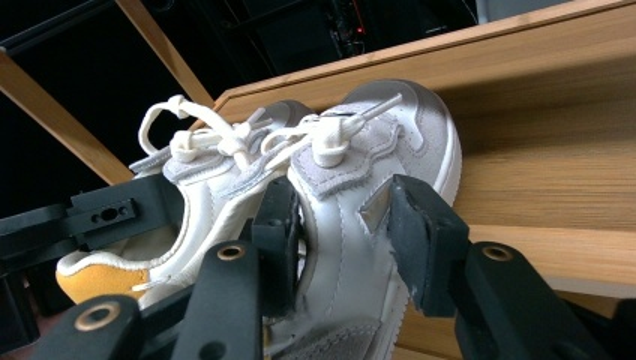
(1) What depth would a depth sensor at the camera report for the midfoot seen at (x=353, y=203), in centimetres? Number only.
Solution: 9.6
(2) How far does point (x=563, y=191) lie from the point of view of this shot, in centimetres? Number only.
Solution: 13.7
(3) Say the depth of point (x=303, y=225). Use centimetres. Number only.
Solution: 9.1
